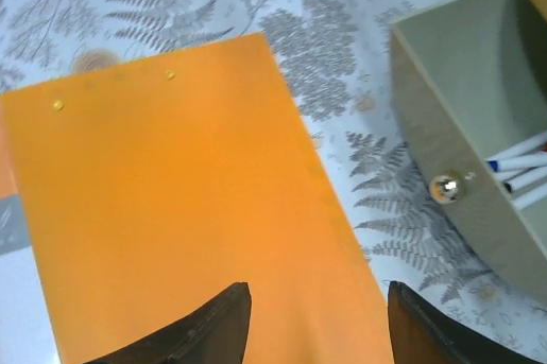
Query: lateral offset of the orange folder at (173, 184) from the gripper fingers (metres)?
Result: left by 0.109 m
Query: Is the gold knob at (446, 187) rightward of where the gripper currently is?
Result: yes
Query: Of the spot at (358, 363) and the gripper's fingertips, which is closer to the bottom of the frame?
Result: the spot at (358, 363)
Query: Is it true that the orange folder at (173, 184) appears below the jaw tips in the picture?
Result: no
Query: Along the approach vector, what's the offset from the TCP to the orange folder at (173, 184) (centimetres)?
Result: 14.9 cm
